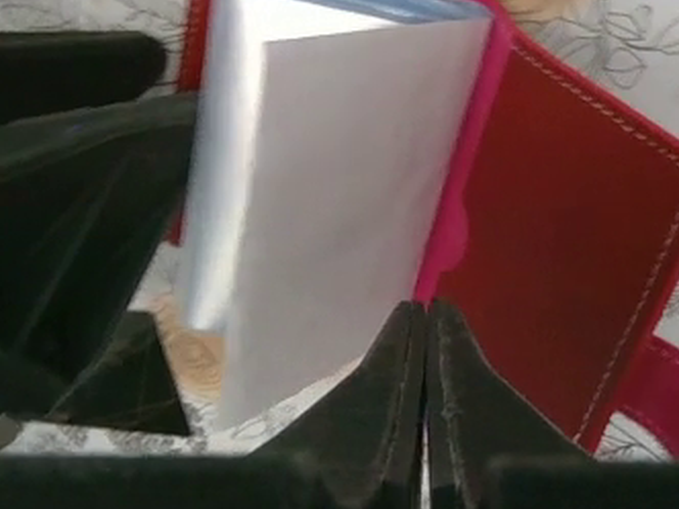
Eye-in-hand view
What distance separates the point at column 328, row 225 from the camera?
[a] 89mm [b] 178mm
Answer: b
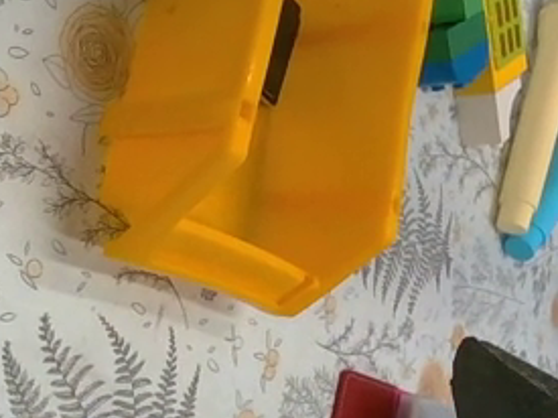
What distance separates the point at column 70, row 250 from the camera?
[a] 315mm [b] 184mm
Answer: a
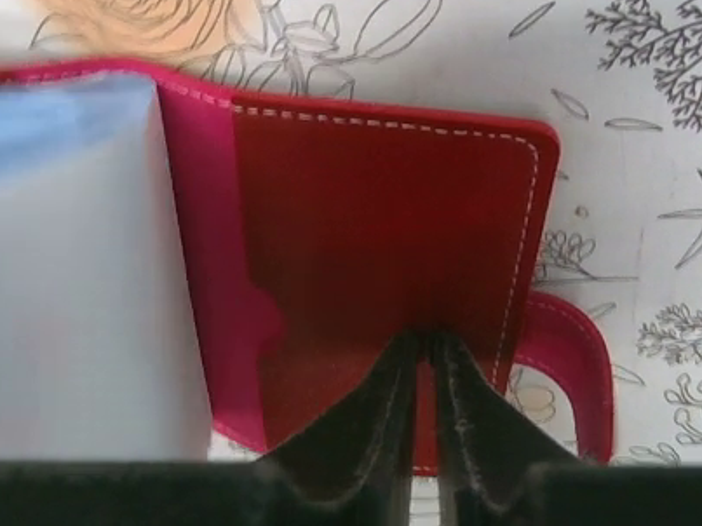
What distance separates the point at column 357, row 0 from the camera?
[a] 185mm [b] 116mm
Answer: b
